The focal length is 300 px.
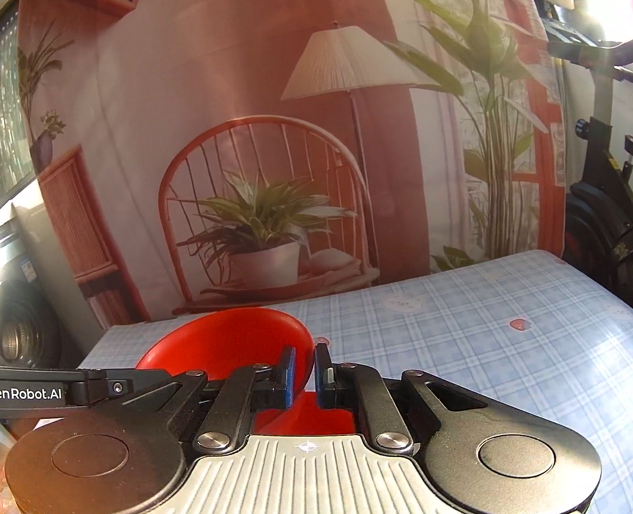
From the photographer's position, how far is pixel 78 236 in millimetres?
545

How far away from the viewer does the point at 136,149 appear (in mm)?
487

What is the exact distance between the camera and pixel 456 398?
0.072 meters

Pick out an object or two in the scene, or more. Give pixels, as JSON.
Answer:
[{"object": "dark appliance", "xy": [17, 321]}]

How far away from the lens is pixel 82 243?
0.552 meters

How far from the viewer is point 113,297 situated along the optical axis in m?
0.608

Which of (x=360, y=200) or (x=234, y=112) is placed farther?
(x=360, y=200)

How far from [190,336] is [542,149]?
2.340 ft

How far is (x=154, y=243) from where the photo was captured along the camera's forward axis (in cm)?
56.8

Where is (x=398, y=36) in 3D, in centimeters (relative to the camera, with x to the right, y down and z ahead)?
(14.7, -39.1, 41.9)

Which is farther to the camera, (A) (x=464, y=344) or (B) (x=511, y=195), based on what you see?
(B) (x=511, y=195)

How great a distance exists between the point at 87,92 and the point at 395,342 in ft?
2.389

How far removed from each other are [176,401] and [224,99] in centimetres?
51.9

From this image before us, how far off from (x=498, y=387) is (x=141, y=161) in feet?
2.164

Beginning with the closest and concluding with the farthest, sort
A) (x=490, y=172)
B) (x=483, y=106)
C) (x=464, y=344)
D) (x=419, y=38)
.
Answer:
1. (x=464, y=344)
2. (x=419, y=38)
3. (x=483, y=106)
4. (x=490, y=172)

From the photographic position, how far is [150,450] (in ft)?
0.149

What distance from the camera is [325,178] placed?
531 mm

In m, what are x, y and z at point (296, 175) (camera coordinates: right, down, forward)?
(-0.034, -0.144, 0.526)
